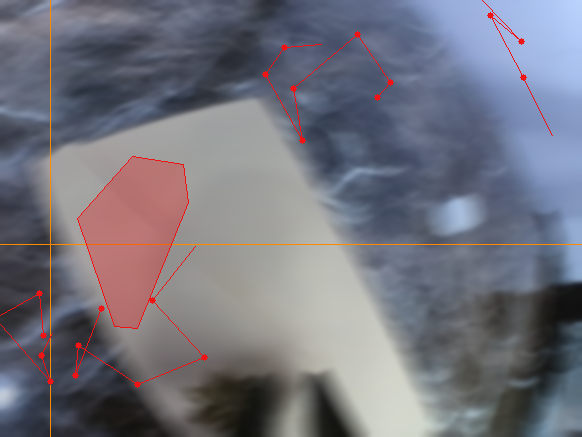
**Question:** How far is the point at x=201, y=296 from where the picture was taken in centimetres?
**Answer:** roughly 10.7 centimetres

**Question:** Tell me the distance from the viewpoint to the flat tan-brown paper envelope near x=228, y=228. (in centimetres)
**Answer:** roughly 12.0 centimetres

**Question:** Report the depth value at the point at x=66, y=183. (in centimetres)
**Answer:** roughly 9.3 centimetres

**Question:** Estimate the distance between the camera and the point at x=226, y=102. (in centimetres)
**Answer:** roughly 13.9 centimetres

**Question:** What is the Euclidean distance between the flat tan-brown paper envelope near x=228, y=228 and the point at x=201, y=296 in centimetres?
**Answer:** roughly 2.8 centimetres

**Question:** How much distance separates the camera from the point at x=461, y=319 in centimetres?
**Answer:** roughly 19.0 centimetres

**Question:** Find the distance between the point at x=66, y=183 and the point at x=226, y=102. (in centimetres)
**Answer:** roughly 8.1 centimetres

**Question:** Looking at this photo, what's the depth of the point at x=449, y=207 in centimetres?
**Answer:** roughly 19.5 centimetres

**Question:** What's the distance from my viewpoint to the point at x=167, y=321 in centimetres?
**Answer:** roughly 9.8 centimetres

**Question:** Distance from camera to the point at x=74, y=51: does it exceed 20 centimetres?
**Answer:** no

